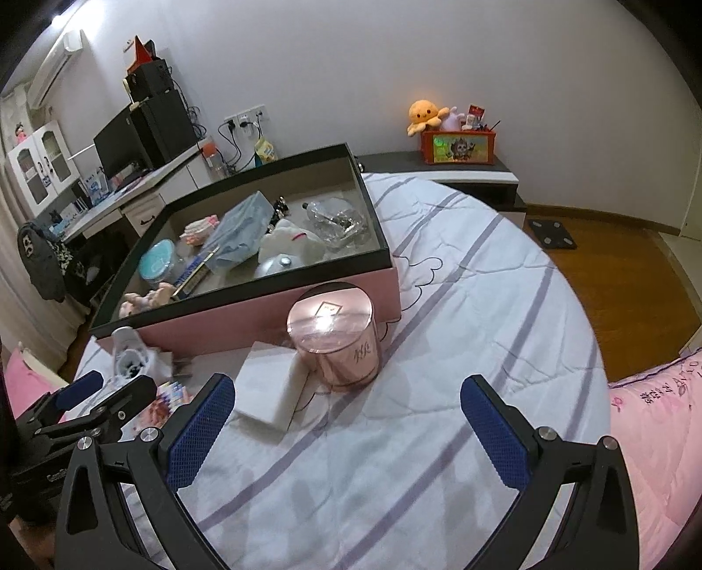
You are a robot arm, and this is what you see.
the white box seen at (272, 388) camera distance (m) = 0.149
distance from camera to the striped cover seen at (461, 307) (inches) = 7.0
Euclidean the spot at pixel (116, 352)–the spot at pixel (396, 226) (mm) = 277
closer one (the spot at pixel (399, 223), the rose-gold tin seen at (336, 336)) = rose-gold tin seen at (336, 336)
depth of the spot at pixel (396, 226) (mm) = 251
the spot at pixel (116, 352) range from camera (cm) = 15.8
